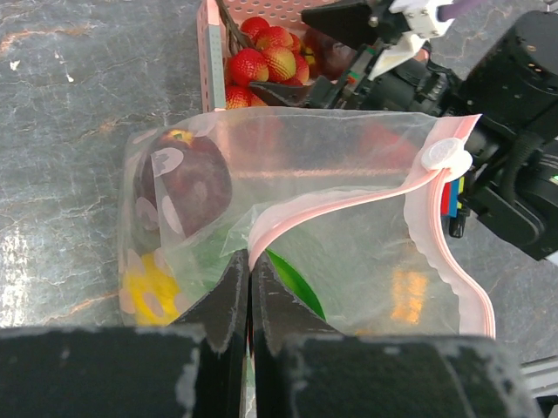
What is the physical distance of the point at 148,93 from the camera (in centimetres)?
39.6

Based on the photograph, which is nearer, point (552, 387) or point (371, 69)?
point (371, 69)

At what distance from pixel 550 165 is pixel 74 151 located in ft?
1.318

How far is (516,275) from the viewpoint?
0.696 metres

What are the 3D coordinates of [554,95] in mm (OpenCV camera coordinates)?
(168, -70, 240)

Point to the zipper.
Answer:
(334,205)

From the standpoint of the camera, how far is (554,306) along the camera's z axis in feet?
2.458

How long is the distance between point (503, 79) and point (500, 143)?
2.05 inches

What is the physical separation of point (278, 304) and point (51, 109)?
36.0 cm

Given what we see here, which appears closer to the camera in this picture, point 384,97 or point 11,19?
point 384,97

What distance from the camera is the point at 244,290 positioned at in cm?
10.3

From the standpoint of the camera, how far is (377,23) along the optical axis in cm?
23.6

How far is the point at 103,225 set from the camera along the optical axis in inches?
14.45

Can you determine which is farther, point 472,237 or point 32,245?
point 472,237

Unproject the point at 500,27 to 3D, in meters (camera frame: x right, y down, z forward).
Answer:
(0.405, -0.334, 0.714)

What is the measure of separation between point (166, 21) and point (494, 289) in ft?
2.141

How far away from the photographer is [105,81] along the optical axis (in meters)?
0.375

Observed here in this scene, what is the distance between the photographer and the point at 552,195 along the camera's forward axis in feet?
0.881
